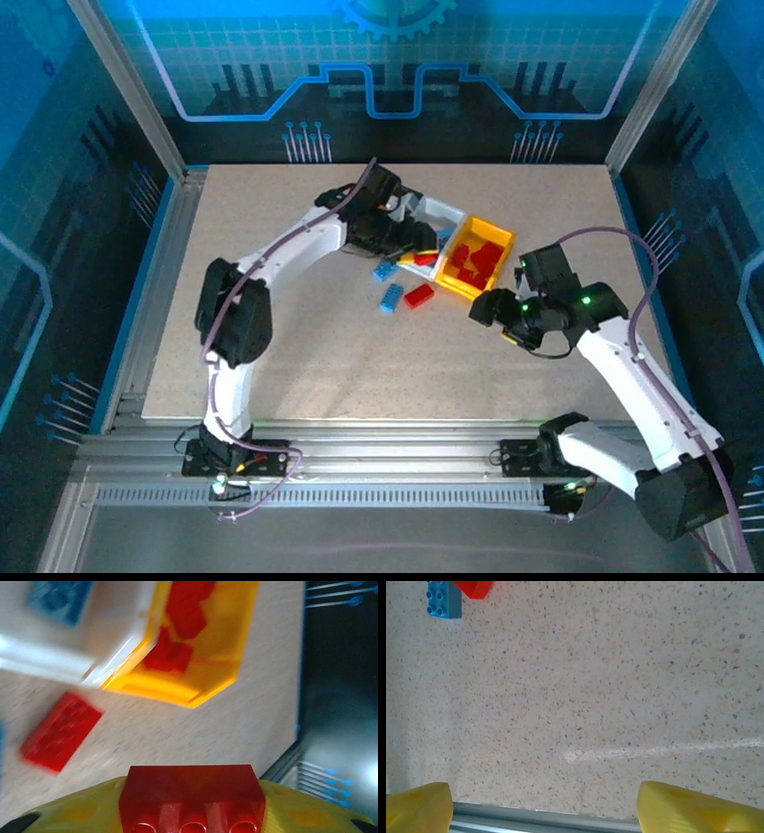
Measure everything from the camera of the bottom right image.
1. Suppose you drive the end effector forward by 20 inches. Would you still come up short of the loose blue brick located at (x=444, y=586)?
No.
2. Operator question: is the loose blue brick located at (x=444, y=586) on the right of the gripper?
No.
